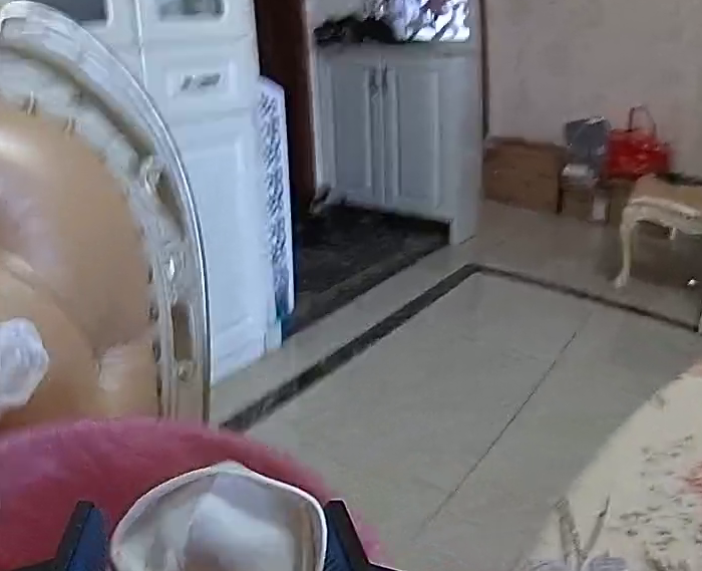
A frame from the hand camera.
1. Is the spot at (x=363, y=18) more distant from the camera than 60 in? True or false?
true
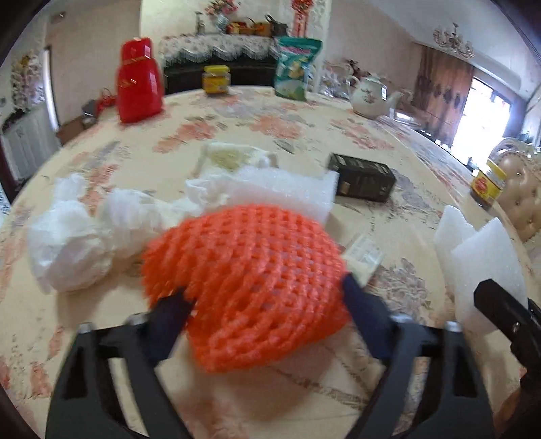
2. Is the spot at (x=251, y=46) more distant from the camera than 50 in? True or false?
true
